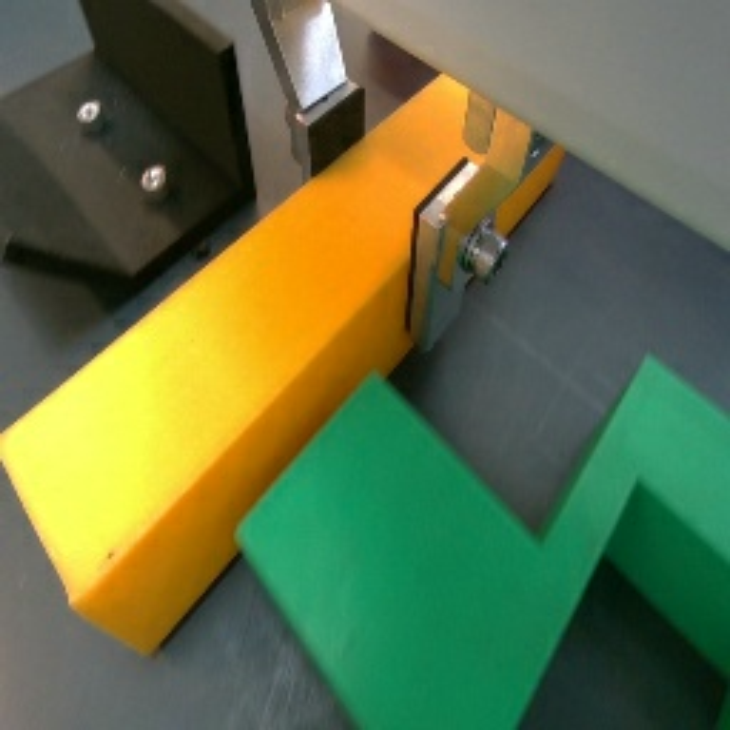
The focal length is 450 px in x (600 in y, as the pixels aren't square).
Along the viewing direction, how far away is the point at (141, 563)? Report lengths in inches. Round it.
I'd say 3 in.
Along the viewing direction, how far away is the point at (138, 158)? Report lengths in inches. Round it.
I'd say 7 in.
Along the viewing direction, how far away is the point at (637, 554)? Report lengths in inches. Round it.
I'd say 5 in.
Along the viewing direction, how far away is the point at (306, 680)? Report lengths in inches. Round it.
I'd say 4 in.
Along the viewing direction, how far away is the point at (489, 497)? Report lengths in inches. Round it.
I'd say 4 in.
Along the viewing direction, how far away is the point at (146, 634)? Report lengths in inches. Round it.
I'd say 4 in.
